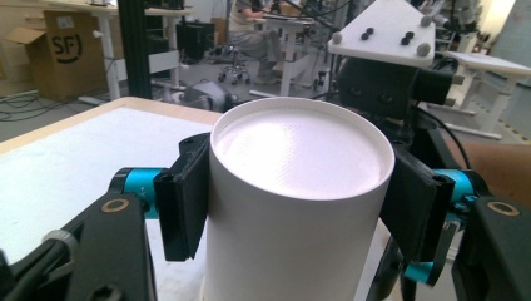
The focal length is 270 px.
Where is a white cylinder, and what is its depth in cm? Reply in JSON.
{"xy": [303, 157], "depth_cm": 8.8}
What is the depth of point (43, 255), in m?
0.060
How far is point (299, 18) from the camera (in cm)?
151.0
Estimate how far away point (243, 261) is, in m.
0.083
